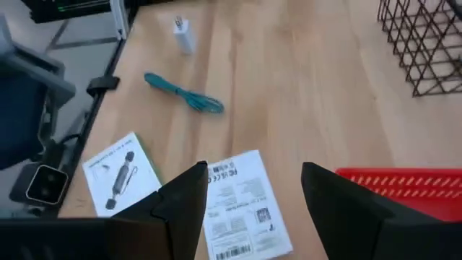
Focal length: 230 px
the white charger block at (183, 32) relative offset (hand frame)	0.091 m to the left, 0.073 m up, 0.320 m forward
gripper-frame up/down to the red basket at (426, 188)	0.071 m down
side offset the red basket at (426, 188)	0.172 m to the right
the red basket at (426, 188) depth	0.218 m
